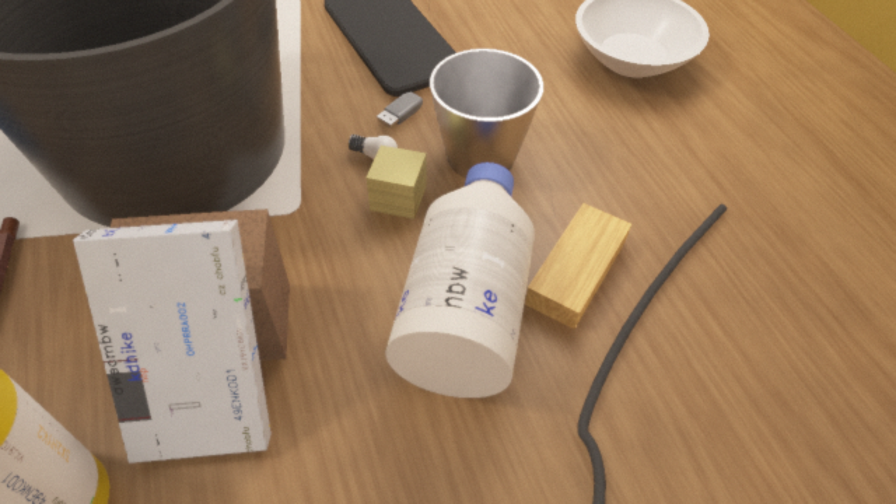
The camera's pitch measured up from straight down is 38°.
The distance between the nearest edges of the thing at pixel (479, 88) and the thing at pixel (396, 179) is 1.8 centimeters.
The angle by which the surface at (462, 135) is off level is 80°.
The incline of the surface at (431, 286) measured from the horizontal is 26°.
